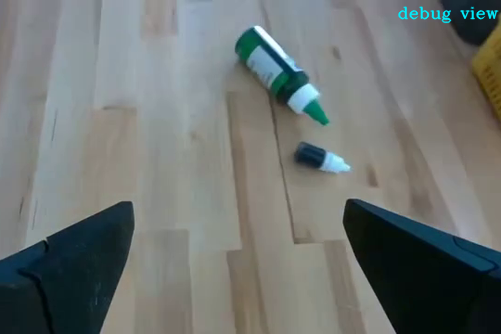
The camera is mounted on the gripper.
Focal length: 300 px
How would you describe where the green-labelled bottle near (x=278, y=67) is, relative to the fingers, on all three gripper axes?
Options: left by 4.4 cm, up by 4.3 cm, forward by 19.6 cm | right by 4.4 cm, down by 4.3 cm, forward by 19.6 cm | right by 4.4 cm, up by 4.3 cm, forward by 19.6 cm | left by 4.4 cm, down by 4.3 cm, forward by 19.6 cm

right by 4.4 cm, up by 4.3 cm, forward by 19.6 cm

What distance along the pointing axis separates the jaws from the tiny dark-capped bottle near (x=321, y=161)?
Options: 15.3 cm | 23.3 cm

15.3 cm

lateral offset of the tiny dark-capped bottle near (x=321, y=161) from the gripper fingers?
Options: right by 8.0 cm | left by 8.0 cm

right by 8.0 cm

